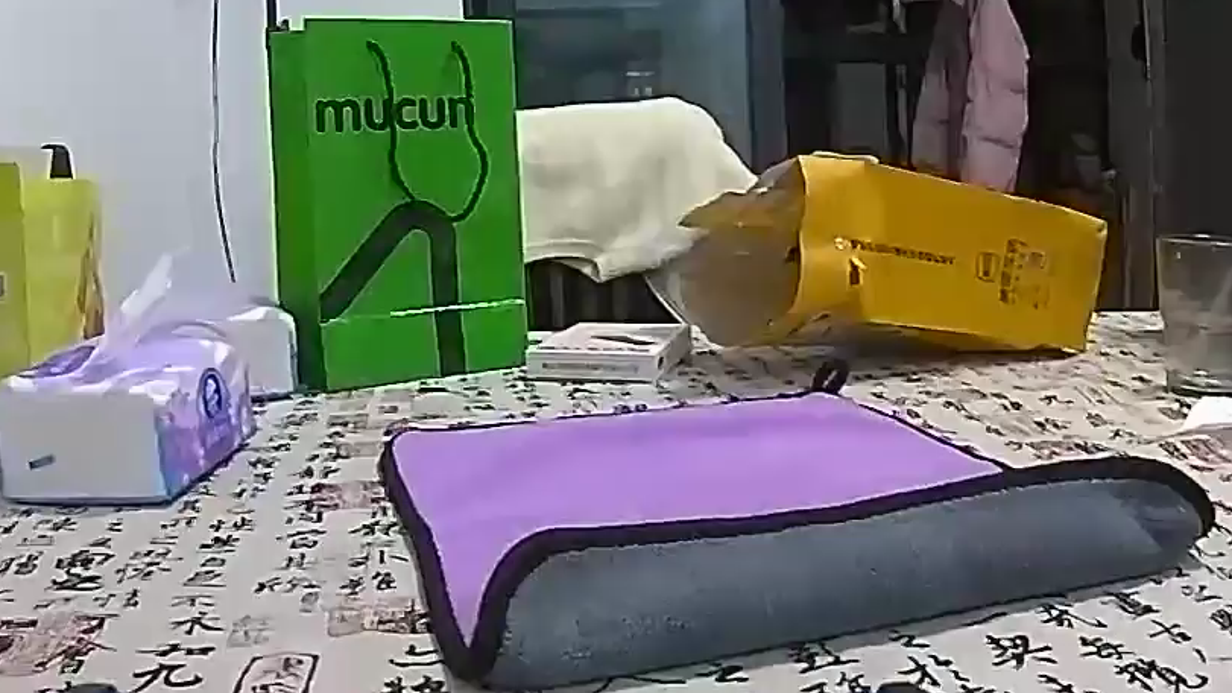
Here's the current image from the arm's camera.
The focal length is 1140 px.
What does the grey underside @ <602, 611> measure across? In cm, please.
Close to 3.6 cm.

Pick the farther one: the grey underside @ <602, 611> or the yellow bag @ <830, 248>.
The yellow bag, it's more distant.

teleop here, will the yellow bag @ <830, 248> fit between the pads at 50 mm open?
Nope

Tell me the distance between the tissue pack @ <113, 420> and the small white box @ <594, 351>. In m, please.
Straight line: 0.385 m.

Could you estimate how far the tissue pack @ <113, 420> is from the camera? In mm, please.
I'd say 522 mm.

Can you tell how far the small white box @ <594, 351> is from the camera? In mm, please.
It's 809 mm away.

